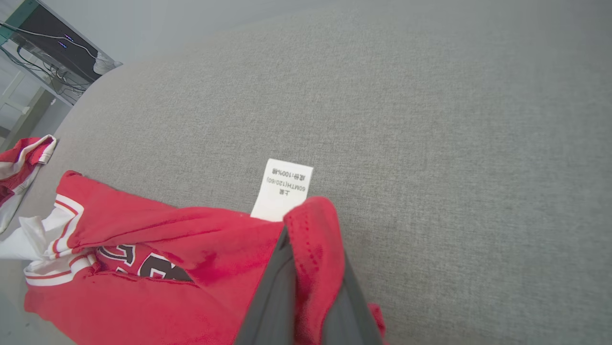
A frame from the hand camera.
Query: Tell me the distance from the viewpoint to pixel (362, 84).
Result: 0.191 m.
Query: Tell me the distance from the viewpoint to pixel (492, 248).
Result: 0.119 m.
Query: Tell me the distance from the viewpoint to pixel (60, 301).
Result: 0.216 m.
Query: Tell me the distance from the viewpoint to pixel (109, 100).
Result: 0.397 m.
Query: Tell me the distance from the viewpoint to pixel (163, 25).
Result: 0.657 m.
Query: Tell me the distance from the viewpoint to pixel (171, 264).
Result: 0.188 m.
